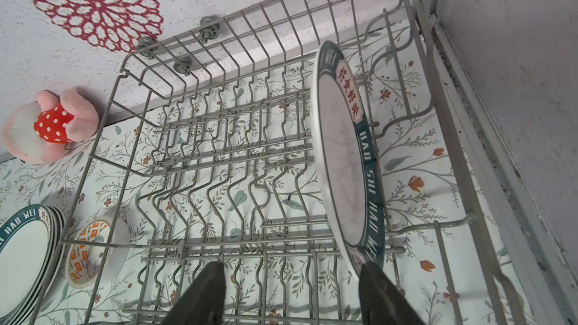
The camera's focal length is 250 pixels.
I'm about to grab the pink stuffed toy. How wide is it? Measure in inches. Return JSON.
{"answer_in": 4.2}
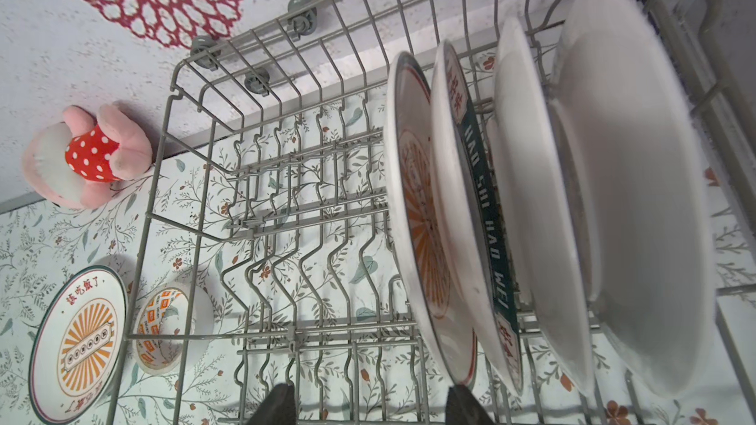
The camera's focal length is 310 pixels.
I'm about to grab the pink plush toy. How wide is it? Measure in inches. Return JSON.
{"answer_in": 4.4}
